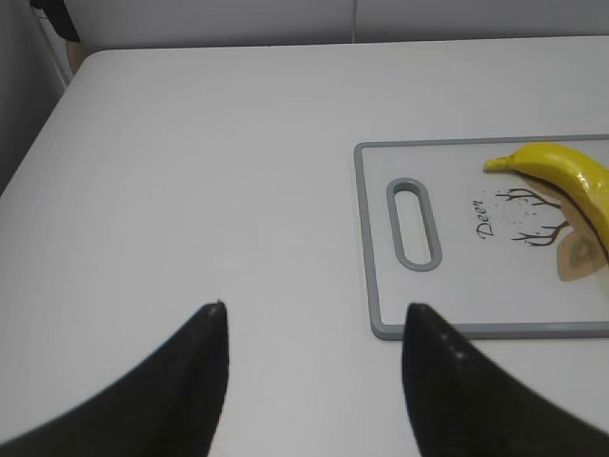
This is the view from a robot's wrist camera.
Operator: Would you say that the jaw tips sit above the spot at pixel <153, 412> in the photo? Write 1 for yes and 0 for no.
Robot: 1
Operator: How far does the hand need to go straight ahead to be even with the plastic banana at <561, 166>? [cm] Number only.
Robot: 32.9
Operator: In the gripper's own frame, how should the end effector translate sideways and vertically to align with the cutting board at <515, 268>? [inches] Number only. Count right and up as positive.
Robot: 6.9, -4.4
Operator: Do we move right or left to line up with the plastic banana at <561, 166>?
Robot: right
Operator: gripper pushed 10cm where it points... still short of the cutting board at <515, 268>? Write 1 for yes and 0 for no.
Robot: 1
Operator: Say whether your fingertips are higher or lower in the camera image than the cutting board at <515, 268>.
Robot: lower
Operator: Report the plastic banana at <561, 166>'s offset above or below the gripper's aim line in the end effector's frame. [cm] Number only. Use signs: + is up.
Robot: -3.9
